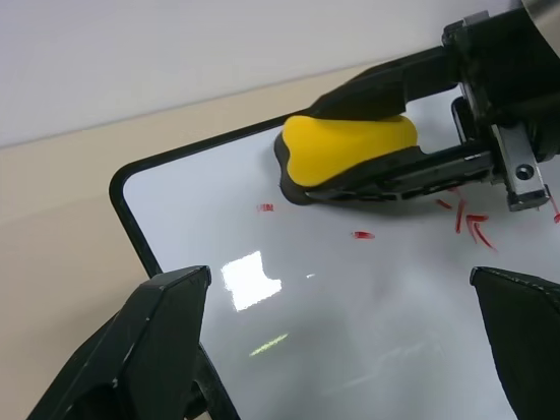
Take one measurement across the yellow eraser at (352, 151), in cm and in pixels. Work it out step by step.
Actual size ≈ 4.5 cm
Edge pixels: (288, 151), (398, 151)
Size in the image = 398 - 288 = 110 px
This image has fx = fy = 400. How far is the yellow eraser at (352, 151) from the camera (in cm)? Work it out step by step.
Depth = focal length · actual size / size in the image = 400 · 4.5 / 110 = 16.4 cm
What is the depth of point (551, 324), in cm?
7.2
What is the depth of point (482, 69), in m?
0.145
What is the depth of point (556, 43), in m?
0.120
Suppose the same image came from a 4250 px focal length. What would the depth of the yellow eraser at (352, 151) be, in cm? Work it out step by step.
Depth = focal length · actual size / size in the image = 4250 · 4.5 / 110 = 173.9 cm
